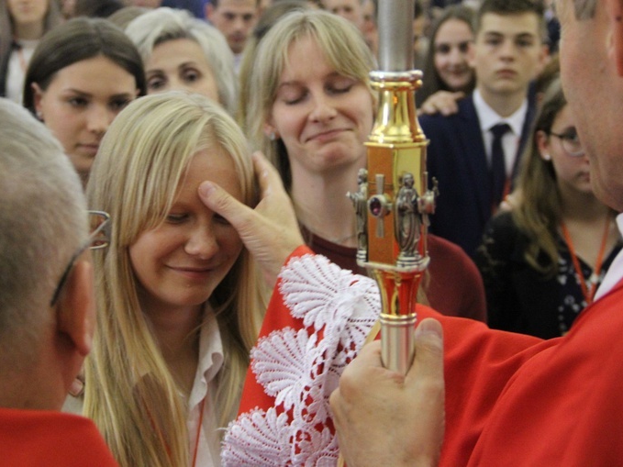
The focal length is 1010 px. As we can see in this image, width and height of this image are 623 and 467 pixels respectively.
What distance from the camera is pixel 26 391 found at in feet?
4.53

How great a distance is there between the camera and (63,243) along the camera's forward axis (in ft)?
4.54

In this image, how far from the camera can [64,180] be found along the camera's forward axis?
1.40m

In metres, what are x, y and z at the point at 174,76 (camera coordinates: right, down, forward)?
(-0.61, -0.70, 4.50)

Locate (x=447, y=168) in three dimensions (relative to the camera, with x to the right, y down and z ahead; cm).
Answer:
(62, -30, 457)

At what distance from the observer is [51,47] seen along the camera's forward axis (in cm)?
378

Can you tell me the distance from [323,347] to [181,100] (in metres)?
0.80

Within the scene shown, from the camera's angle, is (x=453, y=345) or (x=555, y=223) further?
(x=555, y=223)

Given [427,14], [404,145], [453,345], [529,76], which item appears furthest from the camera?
[427,14]

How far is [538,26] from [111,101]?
2387mm

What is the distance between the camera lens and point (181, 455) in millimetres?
2328

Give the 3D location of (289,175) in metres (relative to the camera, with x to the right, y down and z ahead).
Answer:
(-0.08, -0.20, 3.51)

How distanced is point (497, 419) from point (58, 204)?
773 mm

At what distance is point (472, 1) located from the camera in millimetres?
8556

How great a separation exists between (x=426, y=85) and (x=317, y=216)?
8.99ft

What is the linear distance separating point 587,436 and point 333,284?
86 centimetres

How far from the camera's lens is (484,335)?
207 cm

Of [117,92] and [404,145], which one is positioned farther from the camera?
[117,92]

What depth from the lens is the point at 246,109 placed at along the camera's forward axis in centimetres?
368

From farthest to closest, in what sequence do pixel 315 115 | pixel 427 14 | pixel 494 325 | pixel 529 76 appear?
pixel 427 14
pixel 529 76
pixel 494 325
pixel 315 115

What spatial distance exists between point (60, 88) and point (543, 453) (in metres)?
2.69

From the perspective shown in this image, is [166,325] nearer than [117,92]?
Yes

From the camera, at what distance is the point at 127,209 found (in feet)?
7.78
